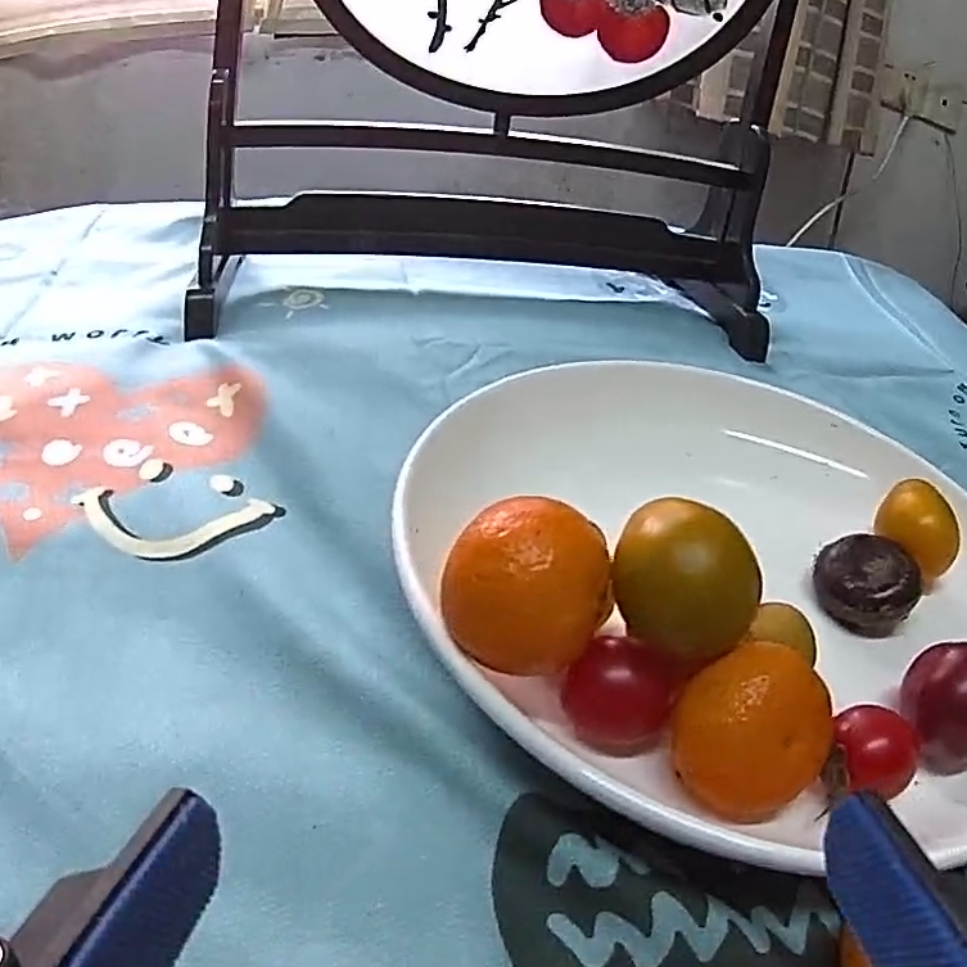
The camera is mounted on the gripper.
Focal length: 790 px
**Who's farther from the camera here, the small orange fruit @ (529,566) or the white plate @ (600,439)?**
The white plate

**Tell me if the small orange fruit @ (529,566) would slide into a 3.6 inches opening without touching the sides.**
Yep

